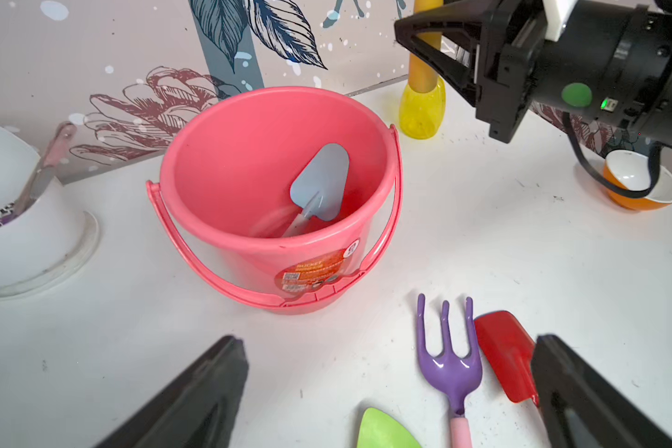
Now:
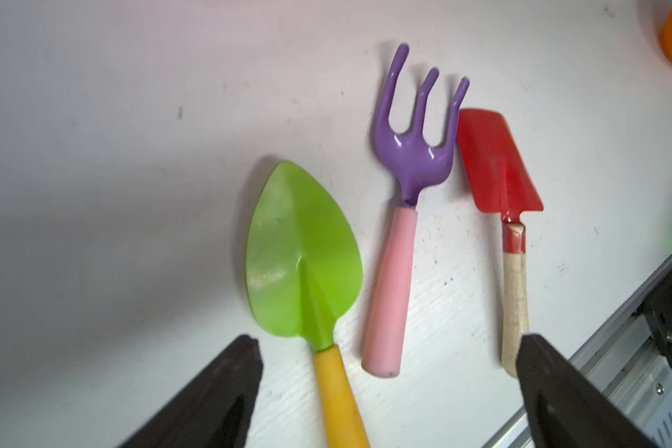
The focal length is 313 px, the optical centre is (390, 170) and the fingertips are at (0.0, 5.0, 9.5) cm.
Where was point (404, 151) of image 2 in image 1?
[444, 369]
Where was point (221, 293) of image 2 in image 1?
out of view
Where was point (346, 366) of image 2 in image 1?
out of view
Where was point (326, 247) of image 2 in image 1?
out of view
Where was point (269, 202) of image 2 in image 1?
[363, 444]
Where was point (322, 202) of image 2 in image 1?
[398, 432]
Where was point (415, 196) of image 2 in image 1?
[462, 405]
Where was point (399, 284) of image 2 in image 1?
out of view
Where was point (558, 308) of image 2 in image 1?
out of view
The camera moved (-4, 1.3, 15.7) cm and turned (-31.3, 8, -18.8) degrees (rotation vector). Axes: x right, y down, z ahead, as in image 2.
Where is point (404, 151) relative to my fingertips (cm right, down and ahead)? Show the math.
Same point in image 1: (444, 369)
Lens distortion: small, but non-square pixels can throw off triangulation
Depth ~ 24.4 cm
Right of the camera = (x - centre x) * depth / focal length = (404 - 390) * 24.4 / 313 = 1.1 cm
Down from the camera = (y - centre y) * depth / focal length = (151 - 170) * 24.4 / 313 = -1.5 cm
Offset = (right, down, depth) - fingertips = (1.1, -1.5, 24.4) - (0.0, 5.0, 9.5) = (1.1, -6.5, 14.9) cm
Is that point where the fingertips would close? no
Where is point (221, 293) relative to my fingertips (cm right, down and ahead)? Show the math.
Same point in image 1: out of view, so can't triangulate
Depth ~ 18.8 cm
Right of the camera ~ -10.2 cm
Down from the camera ~ 6.9 cm
Offset = (right, down, depth) - fingertips = (-10.2, 6.9, 18.8) - (0.0, 5.0, 9.5) = (-10.2, 1.9, 9.3) cm
Is that point where the fingertips would close? no
